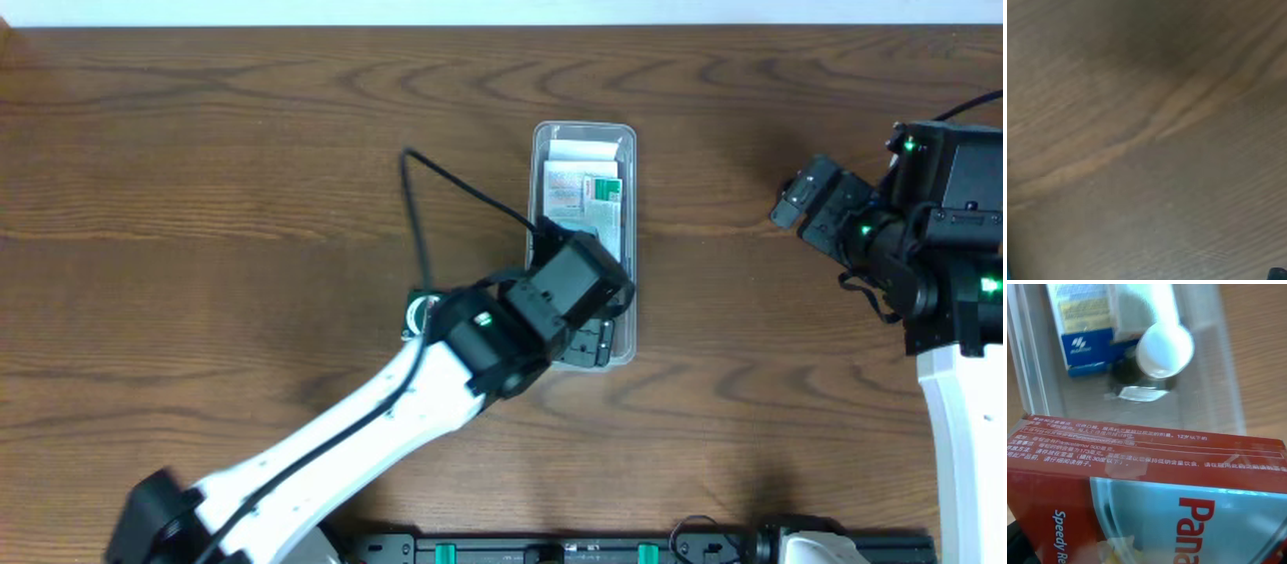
Of point (1072, 275) and point (1052, 44), the one nearer the lens is point (1072, 275).
Looking through the camera, point (1191, 9) is about 39.0 cm away.
Point (1271, 196) is at a depth of 34.3 cm.
The Euclidean distance from point (1106, 172) to point (1072, 275) measures 10.8 cm.
The straight-line distance between point (1281, 16) and point (1052, 5) is 23.6 cm.
Seen from the camera, point (1106, 172) lies at a depth of 36.7 cm.
